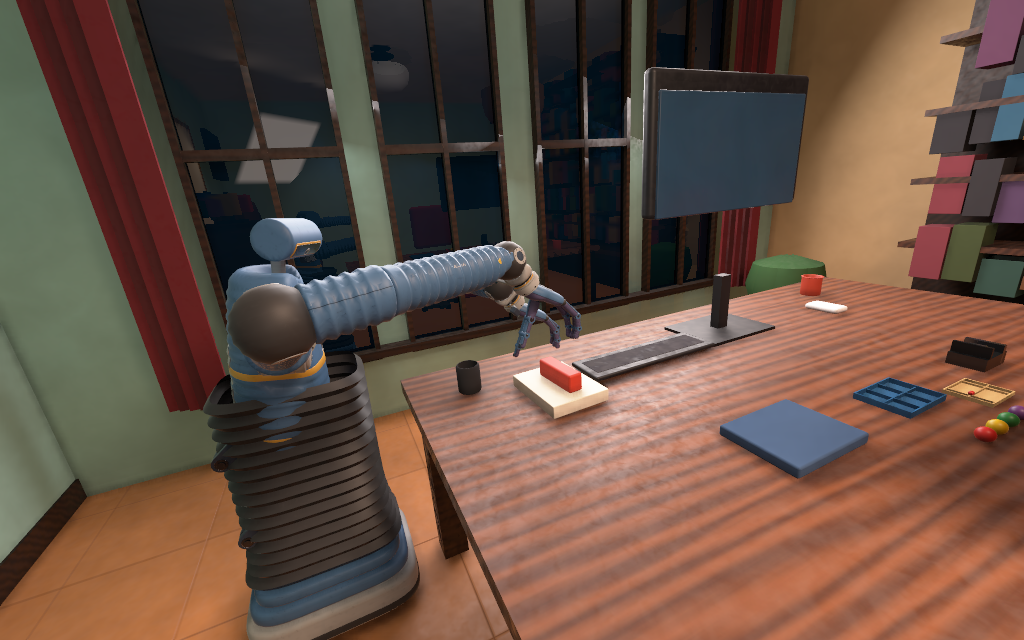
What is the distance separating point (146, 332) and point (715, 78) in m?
2.701

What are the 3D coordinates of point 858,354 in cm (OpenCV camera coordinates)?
(121.8, 12.1, 142.8)

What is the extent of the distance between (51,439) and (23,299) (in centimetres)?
71.5

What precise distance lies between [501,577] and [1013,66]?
12.676ft

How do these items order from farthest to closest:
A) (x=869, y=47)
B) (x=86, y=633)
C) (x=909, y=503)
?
1. (x=869, y=47)
2. (x=86, y=633)
3. (x=909, y=503)

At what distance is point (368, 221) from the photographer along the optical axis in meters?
2.443

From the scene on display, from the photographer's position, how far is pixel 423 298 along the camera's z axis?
0.700m

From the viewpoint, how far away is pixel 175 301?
1903 millimetres

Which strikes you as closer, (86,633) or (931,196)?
(86,633)

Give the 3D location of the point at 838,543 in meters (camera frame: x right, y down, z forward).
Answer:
(0.579, 0.396, 0.720)

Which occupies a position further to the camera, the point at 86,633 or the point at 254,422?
the point at 86,633

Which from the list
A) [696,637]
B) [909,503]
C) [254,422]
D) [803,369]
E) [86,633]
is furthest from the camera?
[86,633]

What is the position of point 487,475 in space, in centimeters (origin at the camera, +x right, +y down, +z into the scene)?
(-5.8, 36.9, 96.5)

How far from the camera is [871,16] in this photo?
9.802 feet

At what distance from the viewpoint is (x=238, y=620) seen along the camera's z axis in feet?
4.807

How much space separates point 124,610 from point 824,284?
357.8 cm

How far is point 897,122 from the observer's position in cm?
296.9

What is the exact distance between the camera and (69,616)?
1.531 meters

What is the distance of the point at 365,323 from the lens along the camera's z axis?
0.631 m

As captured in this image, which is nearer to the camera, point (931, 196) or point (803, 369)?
point (803, 369)

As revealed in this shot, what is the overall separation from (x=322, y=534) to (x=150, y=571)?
104.9cm

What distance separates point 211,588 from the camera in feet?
5.247

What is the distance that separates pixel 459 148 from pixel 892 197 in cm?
326.2
